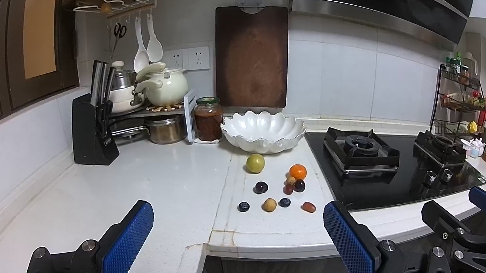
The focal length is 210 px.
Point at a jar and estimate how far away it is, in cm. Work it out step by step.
Position in the image: (207, 112)
Endpoints: (208, 96), (208, 141)
Size in pixels = 141 - 96 = 45 px
Physical size: about 15.5 cm
Distance from the camera = focal length * physical size / size in pixels = 210 * 15.5 / 45 = 72.3 cm
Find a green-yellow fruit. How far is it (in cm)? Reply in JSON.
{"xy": [254, 162], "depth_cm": 51.8}
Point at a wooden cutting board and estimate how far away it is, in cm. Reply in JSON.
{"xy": [250, 43], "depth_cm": 68.7}
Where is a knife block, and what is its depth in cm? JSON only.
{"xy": [92, 149], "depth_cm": 54.7}
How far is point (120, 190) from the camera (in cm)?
45.9
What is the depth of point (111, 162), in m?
0.591
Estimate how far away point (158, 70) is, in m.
0.626
